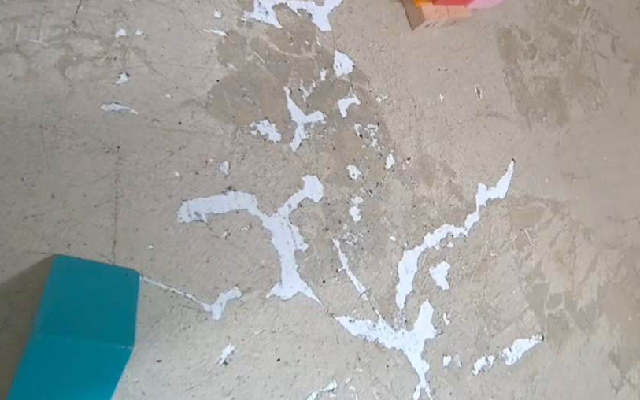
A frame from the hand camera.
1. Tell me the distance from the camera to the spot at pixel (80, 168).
I'd say 9.2 inches.
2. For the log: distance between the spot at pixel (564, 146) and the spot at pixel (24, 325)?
That's roughly 14.0 inches.
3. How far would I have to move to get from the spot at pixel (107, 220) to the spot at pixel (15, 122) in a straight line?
1.8 inches or so.
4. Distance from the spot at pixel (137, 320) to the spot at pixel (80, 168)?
About 2.5 inches apart.
